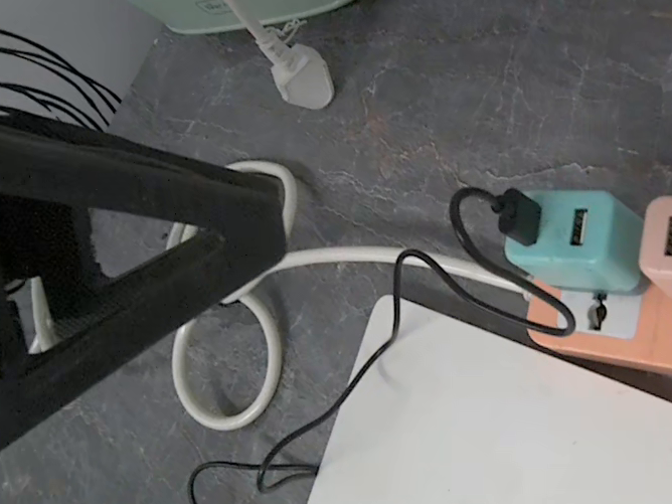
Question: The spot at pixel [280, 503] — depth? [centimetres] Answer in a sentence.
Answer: The spot at pixel [280, 503] appears at a camera distance of 38.1 centimetres.

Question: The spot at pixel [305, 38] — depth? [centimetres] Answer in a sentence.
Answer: The spot at pixel [305, 38] appears at a camera distance of 46.8 centimetres.

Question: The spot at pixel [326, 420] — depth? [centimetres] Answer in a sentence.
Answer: The spot at pixel [326, 420] appears at a camera distance of 37.4 centimetres.

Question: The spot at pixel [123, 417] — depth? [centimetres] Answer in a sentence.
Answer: The spot at pixel [123, 417] appears at a camera distance of 49.5 centimetres.

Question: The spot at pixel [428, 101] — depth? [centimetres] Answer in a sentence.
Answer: The spot at pixel [428, 101] appears at a camera distance of 38.1 centimetres.

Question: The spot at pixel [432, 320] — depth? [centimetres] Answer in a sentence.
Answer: The spot at pixel [432, 320] appears at a camera distance of 32.7 centimetres.

